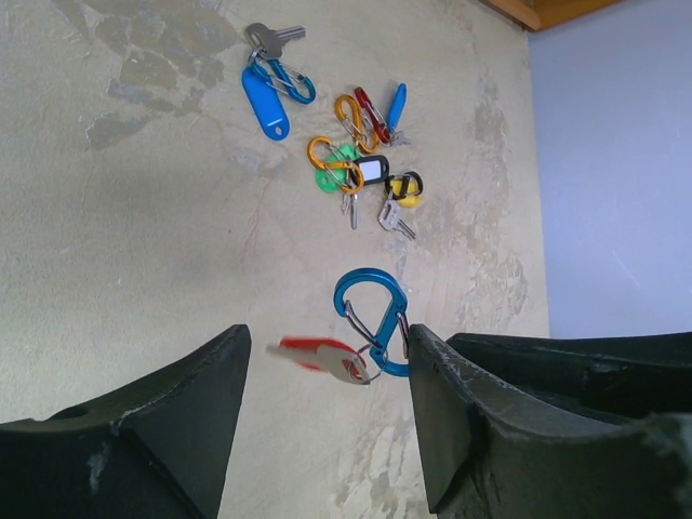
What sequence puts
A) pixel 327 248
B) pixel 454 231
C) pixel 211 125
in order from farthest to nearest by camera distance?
pixel 454 231, pixel 327 248, pixel 211 125

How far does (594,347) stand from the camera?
138 mm

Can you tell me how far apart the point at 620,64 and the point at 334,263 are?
499 mm

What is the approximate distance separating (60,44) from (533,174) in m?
0.566

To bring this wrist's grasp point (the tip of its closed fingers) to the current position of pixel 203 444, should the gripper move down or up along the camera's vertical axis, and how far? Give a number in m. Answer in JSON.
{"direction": "down", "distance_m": 0.018}

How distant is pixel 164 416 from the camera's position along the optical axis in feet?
0.255

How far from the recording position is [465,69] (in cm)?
46.0

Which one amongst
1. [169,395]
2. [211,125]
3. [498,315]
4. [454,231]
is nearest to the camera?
[169,395]

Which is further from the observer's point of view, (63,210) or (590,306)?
(590,306)

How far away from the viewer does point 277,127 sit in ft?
0.913

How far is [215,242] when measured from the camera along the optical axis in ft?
0.813

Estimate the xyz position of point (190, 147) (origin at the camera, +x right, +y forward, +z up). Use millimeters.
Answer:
(-91, 237, 65)

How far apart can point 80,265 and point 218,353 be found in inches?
5.11

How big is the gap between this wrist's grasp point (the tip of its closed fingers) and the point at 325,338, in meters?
0.163

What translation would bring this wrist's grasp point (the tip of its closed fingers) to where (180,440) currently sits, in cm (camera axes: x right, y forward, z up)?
(-2.7, -6.3, -1.1)

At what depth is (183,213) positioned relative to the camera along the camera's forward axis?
234 mm

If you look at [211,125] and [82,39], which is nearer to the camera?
[82,39]

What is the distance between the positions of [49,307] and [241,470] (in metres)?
0.146

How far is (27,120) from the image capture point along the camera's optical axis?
184 mm

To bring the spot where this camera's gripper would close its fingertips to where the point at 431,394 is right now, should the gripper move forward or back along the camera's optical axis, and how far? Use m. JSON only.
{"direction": "back", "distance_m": 0.042}

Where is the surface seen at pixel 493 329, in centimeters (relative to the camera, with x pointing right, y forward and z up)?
(17.1, 50.5, -7.9)

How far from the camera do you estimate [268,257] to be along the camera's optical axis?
275mm

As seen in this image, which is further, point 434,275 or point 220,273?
point 434,275

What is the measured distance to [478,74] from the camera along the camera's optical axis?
481 mm

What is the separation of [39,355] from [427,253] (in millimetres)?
309

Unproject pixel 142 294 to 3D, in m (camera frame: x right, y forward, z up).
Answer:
(-0.109, 0.218, -0.016)
